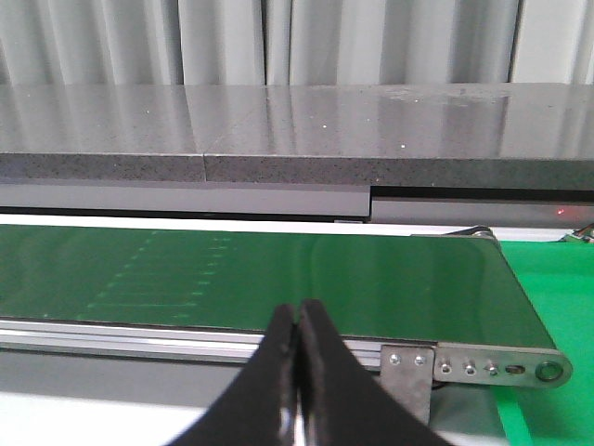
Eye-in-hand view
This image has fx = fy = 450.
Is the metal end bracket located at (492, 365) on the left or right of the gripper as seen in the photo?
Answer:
right
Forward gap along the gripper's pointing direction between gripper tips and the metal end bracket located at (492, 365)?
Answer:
134 millimetres
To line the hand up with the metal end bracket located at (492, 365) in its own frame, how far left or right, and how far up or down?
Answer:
right 121 millimetres / down 119 millimetres
